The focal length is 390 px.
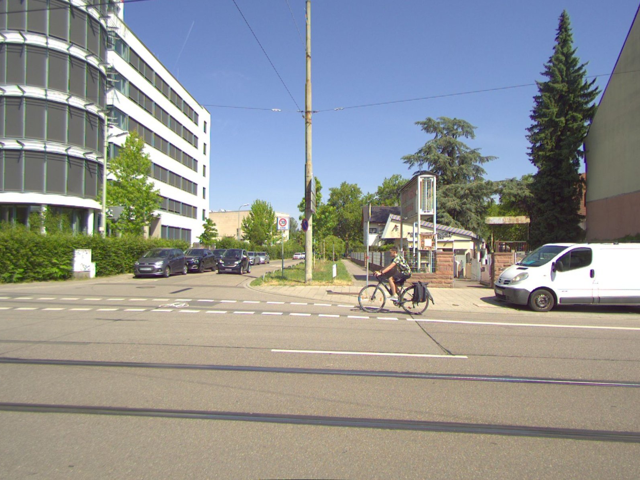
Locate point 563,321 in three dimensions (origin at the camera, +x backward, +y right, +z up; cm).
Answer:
(-965, 580, -188)

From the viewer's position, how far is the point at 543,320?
9.68 m

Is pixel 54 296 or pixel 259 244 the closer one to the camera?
pixel 54 296

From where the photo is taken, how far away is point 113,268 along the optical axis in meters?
20.4

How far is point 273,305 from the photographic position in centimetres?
1090

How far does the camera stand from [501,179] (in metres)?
68.9

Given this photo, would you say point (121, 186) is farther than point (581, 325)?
Yes

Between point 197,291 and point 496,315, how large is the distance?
363 inches

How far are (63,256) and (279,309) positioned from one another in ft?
42.1

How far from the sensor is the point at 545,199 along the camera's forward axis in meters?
31.4

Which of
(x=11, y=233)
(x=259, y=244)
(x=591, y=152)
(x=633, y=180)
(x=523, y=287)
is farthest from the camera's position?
(x=259, y=244)

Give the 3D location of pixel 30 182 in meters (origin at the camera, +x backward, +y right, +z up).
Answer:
(-23.16, -17.51, 3.35)

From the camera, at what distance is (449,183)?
215ft

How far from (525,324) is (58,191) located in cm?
2624

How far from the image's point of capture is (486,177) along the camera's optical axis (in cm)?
6184

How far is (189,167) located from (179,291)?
41.3 metres

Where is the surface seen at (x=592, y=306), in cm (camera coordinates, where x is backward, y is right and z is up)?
(-1243, 836, -196)

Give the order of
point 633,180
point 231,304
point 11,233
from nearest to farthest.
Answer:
point 231,304
point 11,233
point 633,180

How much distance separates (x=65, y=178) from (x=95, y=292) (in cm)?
1527

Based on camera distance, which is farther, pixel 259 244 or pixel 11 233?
pixel 259 244

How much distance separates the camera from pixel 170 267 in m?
20.2

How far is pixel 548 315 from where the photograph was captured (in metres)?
10.8

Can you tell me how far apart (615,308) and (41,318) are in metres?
15.3
